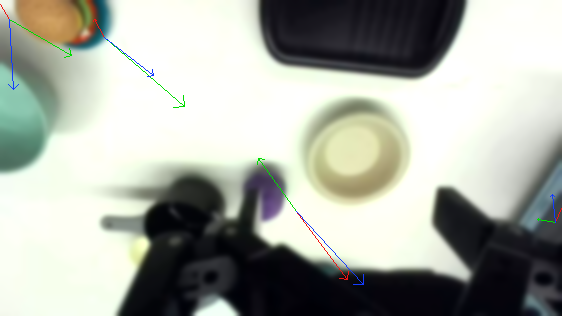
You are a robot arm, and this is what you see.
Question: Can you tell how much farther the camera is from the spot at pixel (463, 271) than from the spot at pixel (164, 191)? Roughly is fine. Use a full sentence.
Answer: Relative to the camera, the spot at pixel (463, 271) is deeper than the spot at pixel (164, 191) by 10 cm.

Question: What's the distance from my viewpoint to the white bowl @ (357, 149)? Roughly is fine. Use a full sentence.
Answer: By my estimate, the white bowl @ (357, 149) is 52 cm from the camera.

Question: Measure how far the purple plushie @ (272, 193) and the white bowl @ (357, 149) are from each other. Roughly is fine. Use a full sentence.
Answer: The estimated distance from the white bowl @ (357, 149) to the purple plushie @ (272, 193) is 15 cm.

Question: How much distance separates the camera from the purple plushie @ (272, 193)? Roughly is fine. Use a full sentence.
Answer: The purple plushie @ (272, 193) lies at roughly 49 cm from the camera.

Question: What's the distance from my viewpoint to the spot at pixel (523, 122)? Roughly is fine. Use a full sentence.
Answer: From the lens, the spot at pixel (523, 122) is about 50 cm away.

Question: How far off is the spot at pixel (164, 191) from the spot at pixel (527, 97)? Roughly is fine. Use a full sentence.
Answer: The 3D distance between the spot at pixel (527, 97) and the spot at pixel (164, 191) comes to 59 cm.

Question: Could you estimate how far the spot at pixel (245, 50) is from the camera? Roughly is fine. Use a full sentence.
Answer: From where the picture was taken, the spot at pixel (245, 50) is about 45 cm away.

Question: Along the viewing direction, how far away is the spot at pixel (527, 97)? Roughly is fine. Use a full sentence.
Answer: From the viewpoint of this photo, the spot at pixel (527, 97) is 48 cm away.

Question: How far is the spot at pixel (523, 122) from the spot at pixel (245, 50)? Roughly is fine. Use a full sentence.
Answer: The segment joining the spot at pixel (523, 122) and the spot at pixel (245, 50) has a length of 44 cm.

